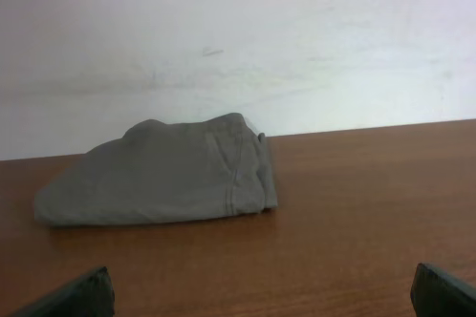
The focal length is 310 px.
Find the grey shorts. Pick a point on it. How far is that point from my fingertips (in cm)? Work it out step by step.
Where the fingertips would meet: at (261, 282), depth ≈ 9.5 cm
Grey shorts: at (158, 172), depth ≈ 46.2 cm
Ahead = object depth − fingertip depth = 46.2 − 9.5 = 36.7 cm
Right of the fingertips ≈ -15.8 cm
Down from the fingertips ≈ -3.5 cm
Total distance = √(ahead² + right² + down²) = √(36.7² + (-15.8)² + (-3.5)²) = 40.1 cm
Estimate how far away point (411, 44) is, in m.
0.573
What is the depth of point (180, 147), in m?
0.510
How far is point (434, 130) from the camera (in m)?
0.617
